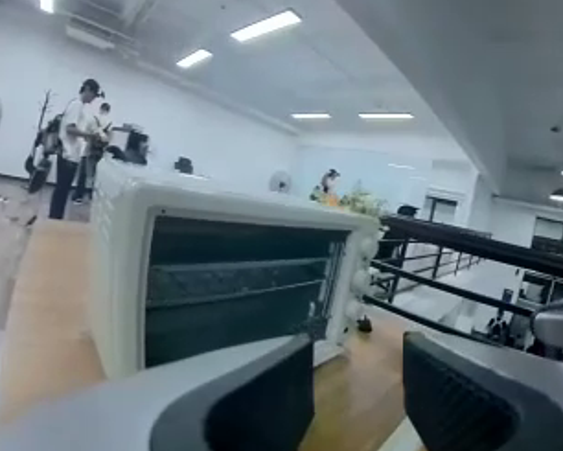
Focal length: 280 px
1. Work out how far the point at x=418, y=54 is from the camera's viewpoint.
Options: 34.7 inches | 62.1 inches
62.1 inches
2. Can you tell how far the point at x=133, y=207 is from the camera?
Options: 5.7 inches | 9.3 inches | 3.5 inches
9.3 inches
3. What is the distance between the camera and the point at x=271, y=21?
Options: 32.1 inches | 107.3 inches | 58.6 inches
107.3 inches
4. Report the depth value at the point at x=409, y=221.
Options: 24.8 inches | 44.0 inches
44.0 inches
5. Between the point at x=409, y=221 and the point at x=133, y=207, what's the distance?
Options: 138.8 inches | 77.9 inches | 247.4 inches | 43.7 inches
43.7 inches
